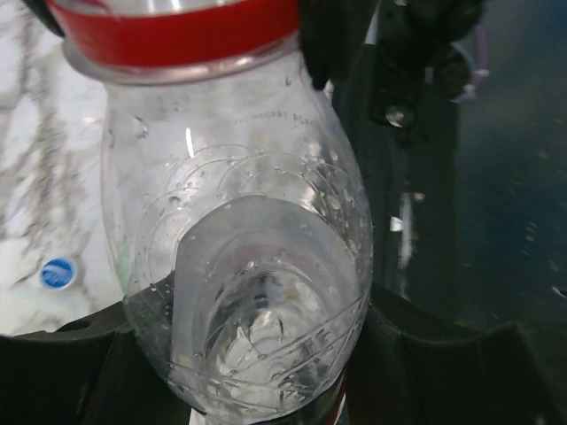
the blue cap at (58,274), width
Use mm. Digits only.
29

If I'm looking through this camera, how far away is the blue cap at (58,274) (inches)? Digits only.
11.6

